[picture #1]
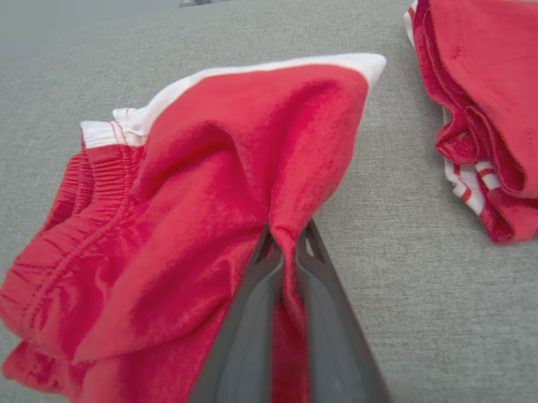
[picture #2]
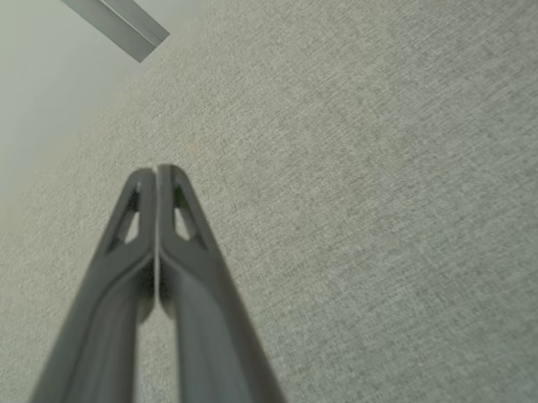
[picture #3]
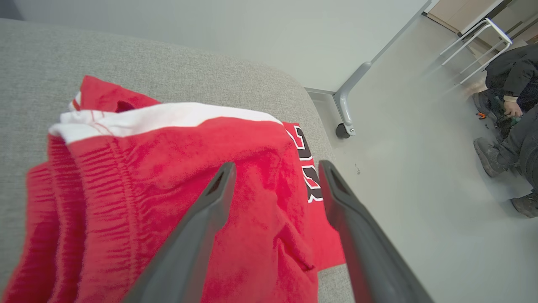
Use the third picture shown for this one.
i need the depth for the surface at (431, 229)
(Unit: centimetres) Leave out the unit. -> 101.7
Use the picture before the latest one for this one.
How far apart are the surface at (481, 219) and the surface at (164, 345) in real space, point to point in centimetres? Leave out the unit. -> 14.2
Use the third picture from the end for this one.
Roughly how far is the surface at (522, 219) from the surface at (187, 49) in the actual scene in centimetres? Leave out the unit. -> 25.9
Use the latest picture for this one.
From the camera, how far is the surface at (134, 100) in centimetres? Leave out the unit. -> 16.0
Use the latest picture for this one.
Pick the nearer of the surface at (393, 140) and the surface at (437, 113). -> surface at (393, 140)
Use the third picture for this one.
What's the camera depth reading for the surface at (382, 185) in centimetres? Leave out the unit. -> 100.1
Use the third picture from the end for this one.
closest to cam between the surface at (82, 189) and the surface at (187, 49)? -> surface at (82, 189)
